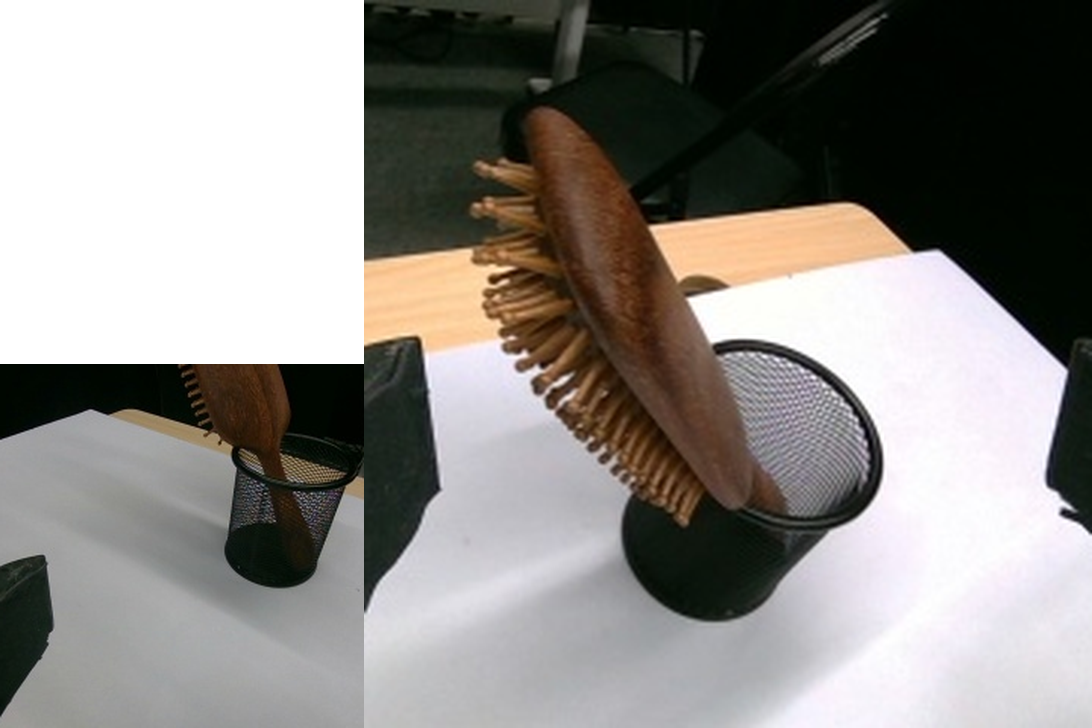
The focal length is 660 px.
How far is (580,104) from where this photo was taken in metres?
0.989

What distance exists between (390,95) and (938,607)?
173.0 centimetres

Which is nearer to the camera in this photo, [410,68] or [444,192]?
[444,192]

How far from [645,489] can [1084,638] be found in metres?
0.311

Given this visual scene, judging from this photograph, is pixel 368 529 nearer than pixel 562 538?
Yes

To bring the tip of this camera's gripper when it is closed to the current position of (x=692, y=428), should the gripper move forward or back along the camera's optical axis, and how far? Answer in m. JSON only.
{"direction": "forward", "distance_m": 0.049}

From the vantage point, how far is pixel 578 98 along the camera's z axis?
3.275 ft

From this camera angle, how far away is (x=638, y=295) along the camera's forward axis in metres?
0.133

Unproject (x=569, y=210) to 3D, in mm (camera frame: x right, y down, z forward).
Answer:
(-32, -31, 132)

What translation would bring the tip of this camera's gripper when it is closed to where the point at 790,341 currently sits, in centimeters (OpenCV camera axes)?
(3.7, -1.7, 33.9)

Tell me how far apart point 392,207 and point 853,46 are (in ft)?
3.425

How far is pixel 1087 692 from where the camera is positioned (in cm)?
34.8

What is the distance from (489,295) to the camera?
0.474 ft

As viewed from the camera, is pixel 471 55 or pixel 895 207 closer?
pixel 895 207

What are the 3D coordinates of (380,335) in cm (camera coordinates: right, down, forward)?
(-19.5, -1.6, 36.0)

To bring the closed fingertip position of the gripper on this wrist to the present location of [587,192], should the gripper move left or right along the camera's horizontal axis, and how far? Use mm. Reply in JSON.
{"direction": "left", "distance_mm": 35}

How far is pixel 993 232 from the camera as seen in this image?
125.6cm

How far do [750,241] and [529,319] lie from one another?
1.401 ft

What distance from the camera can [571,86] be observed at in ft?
3.331

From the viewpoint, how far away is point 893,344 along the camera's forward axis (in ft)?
1.610

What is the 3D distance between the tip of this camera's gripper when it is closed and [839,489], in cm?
18.0

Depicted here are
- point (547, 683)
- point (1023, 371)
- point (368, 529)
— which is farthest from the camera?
point (1023, 371)

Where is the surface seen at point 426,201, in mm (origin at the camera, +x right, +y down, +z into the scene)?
(-643, -346, 1371)

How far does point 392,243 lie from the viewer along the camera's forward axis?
4.149ft

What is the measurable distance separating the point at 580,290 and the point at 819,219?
0.515 metres

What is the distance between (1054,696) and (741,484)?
25.0 cm

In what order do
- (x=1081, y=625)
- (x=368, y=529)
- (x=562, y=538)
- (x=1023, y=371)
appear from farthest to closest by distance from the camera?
(x=1023, y=371) → (x=1081, y=625) → (x=562, y=538) → (x=368, y=529)
